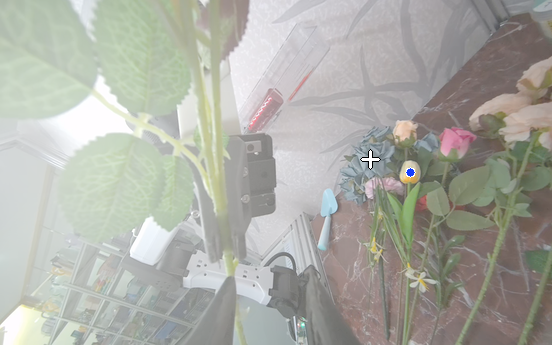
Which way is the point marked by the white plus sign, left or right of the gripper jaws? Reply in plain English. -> Compared with the jaws, the point marked by the white plus sign is off to the right.
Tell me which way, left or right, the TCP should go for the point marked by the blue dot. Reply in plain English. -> In the photo, the point marked by the blue dot is found to the right of the gripper.
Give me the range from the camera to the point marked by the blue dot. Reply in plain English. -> Seen from the camera, the point marked by the blue dot lies at a depth of 15.0 in.
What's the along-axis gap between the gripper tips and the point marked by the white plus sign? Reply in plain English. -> The point marked by the white plus sign lies ahead of the gripper tips, along the gripper axis, by 12.8 in.
